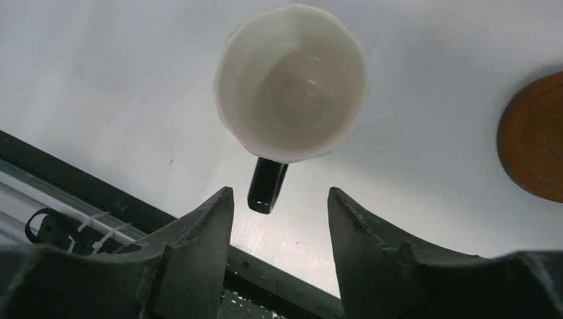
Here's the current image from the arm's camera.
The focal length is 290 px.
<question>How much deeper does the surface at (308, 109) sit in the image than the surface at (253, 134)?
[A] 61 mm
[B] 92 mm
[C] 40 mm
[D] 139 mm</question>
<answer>B</answer>
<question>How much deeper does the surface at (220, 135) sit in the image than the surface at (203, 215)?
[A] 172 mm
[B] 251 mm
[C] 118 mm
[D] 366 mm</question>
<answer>A</answer>
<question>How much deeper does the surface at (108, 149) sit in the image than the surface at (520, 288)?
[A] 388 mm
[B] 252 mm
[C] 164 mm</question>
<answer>B</answer>
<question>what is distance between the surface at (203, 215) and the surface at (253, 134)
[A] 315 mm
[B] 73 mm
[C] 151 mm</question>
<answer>B</answer>
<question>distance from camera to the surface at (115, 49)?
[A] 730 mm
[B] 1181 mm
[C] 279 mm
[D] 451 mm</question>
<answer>C</answer>
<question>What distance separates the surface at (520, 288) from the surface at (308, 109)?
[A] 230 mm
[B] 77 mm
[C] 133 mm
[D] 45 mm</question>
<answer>A</answer>
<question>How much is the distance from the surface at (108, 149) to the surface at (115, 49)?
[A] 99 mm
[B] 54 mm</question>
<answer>A</answer>
